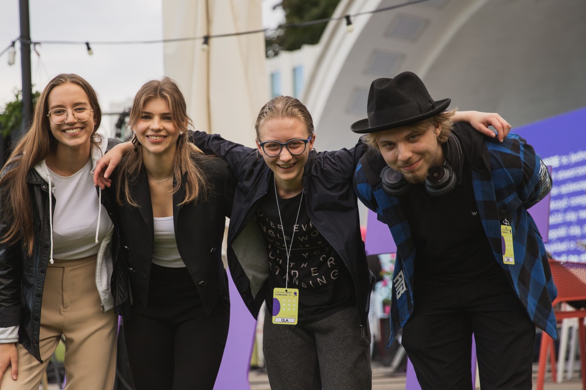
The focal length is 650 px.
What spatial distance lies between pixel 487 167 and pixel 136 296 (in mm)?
1706

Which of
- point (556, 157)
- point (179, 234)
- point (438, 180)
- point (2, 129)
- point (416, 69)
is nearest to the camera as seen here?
point (438, 180)

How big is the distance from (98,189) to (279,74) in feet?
40.1

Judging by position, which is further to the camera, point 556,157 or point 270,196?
point 556,157

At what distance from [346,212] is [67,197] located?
4.42ft

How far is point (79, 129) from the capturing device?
10.1 feet

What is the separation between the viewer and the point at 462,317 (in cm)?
279

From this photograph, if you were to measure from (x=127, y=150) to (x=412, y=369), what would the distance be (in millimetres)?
2113

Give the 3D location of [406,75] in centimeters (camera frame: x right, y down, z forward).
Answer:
(46, -49, 267)

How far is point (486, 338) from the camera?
270 cm

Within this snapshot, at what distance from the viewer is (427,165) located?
255 centimetres

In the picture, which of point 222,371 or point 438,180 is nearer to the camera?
point 438,180

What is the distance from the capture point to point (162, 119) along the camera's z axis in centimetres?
302

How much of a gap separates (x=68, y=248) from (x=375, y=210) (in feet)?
4.86

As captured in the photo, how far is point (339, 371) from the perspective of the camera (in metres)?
2.81

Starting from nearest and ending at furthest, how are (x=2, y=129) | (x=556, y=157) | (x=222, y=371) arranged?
(x=222, y=371) → (x=2, y=129) → (x=556, y=157)

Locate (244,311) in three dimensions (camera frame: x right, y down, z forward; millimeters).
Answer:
(-328, 787, 4386)

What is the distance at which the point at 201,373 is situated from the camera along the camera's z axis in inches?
116

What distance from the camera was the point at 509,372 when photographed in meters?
2.60

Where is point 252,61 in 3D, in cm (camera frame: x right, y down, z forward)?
(-37, -120, 586)

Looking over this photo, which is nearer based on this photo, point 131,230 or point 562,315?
point 131,230

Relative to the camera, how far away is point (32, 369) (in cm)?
300

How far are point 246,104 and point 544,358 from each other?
3102 mm
